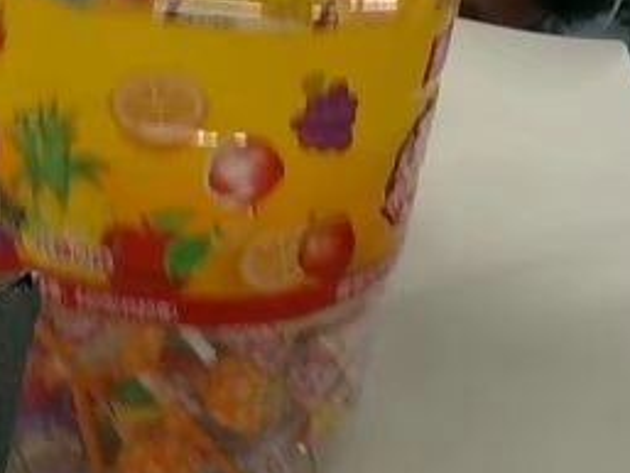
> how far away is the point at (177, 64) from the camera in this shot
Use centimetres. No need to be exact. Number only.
18
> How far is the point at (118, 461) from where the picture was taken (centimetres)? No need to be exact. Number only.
24
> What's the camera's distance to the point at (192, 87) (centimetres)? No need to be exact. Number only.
18
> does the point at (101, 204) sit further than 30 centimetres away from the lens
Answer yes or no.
no
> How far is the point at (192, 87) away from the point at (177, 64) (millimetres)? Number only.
5
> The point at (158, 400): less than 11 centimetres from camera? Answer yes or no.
no
